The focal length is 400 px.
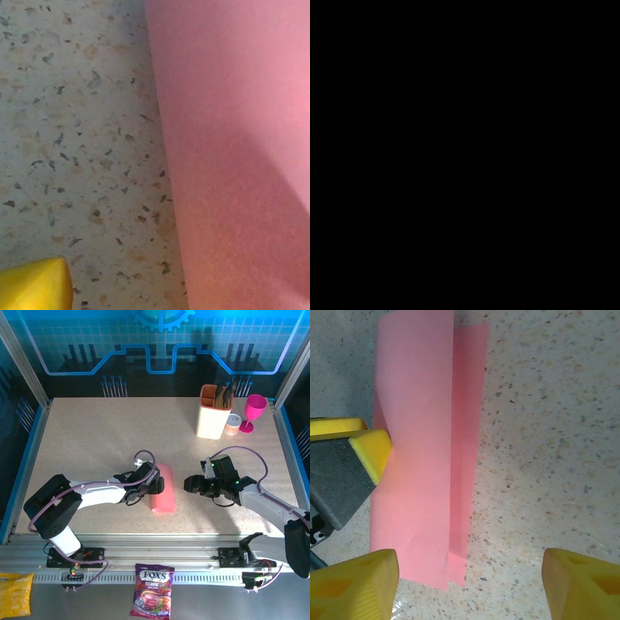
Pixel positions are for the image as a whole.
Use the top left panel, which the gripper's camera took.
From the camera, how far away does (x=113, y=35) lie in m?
0.12

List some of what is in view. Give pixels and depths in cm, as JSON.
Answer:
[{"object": "paper", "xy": [298, 146], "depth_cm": 9.0}]

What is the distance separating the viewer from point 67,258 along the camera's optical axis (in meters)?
0.12

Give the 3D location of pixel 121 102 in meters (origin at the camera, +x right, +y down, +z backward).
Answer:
(-0.010, -0.016, -0.121)

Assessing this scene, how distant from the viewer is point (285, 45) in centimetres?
9.3

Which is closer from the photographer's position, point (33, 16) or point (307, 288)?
point (307, 288)

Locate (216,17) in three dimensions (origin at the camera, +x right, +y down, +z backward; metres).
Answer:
(0.014, -0.032, -0.092)

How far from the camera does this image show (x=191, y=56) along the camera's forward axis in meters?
0.09

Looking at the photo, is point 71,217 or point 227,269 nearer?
point 227,269

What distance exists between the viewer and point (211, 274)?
0.297 ft

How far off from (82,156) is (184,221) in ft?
0.13

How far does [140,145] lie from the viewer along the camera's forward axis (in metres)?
0.12

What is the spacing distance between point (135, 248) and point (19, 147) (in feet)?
0.14

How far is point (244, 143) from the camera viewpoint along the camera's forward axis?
0.292 ft

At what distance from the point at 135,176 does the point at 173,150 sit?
24 millimetres

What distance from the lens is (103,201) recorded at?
119 millimetres

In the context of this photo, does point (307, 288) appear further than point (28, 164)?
No

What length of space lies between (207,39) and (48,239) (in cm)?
6.9
